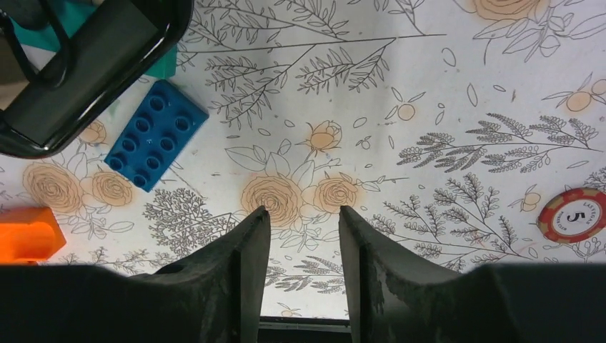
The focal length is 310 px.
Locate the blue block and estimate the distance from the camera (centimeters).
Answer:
(157, 133), 17.2 centimeters

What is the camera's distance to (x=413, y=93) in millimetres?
165

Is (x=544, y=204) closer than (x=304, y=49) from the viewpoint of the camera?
No

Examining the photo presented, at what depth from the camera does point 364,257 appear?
8.5cm

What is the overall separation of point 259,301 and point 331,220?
98 millimetres

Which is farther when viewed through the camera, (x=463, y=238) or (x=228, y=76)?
(x=463, y=238)

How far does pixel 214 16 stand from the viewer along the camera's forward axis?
15.3cm

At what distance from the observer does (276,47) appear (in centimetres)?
15.8

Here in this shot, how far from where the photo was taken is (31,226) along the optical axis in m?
0.20

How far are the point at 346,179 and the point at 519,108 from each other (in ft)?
0.33

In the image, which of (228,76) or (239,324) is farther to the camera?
(228,76)

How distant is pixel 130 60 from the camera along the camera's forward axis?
0.13 meters

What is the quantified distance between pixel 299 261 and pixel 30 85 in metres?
0.18

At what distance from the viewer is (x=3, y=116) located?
14.4cm

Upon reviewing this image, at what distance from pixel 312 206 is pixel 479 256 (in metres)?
0.12

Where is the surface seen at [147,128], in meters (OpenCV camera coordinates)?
(-0.088, -0.026, 0.170)

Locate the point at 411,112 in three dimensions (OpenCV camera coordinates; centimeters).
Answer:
(5.8, -3.4, 16.9)

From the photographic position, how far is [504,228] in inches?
7.83
